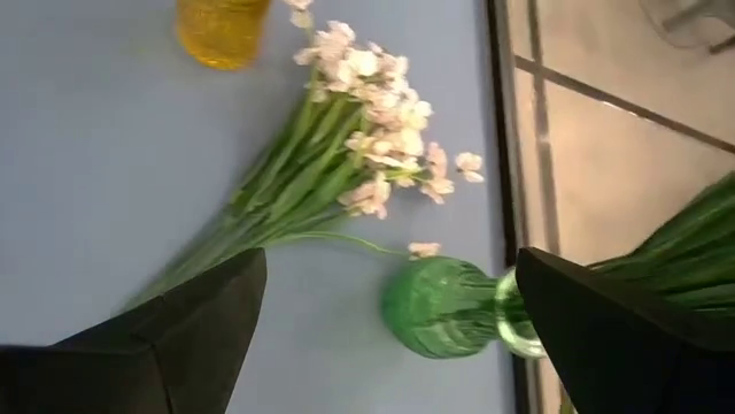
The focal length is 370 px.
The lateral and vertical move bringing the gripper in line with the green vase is 4.5 cm right and 8.9 cm down.
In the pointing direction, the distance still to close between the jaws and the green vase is 10.1 cm.
